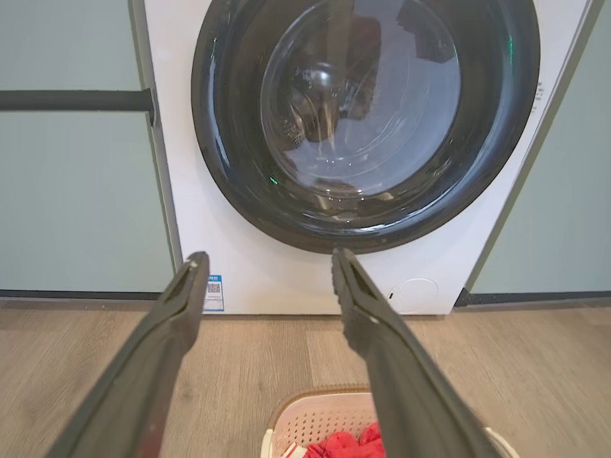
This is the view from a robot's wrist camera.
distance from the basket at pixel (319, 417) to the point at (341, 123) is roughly 18 in
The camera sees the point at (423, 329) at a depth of 30 in.
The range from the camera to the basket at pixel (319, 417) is 18 in.
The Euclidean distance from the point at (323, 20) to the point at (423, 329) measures 27 in.
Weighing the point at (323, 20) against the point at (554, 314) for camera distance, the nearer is the point at (323, 20).
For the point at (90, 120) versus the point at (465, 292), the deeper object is the point at (465, 292).
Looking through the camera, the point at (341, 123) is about 20 in away.
